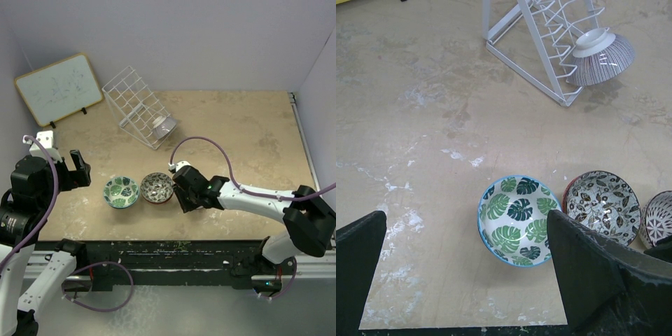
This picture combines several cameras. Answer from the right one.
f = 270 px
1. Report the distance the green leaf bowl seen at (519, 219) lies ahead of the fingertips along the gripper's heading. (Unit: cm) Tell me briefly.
About 14.1 centimetres along the axis.
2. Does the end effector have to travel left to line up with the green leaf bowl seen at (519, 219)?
No.
